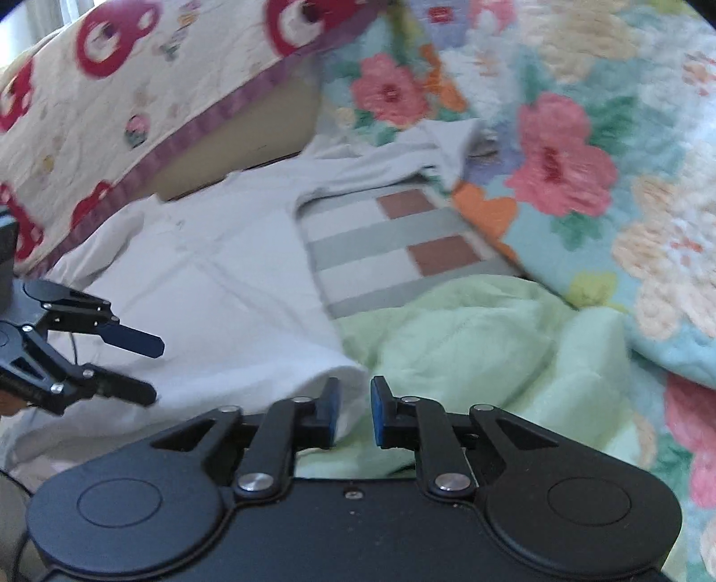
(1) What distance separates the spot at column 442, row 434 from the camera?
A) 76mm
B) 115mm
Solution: A)
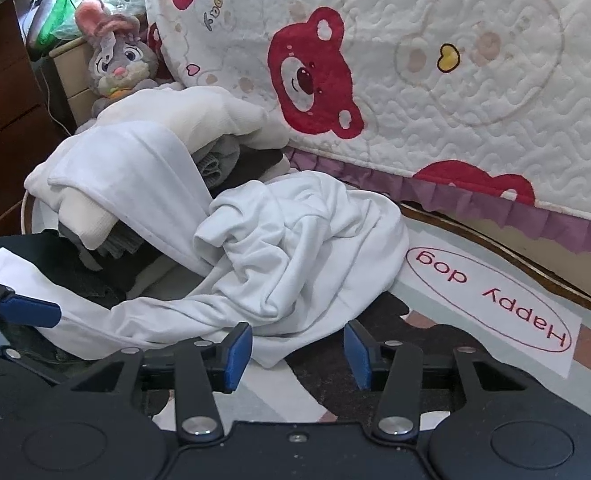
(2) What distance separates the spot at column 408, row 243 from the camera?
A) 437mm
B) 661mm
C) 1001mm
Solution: A)
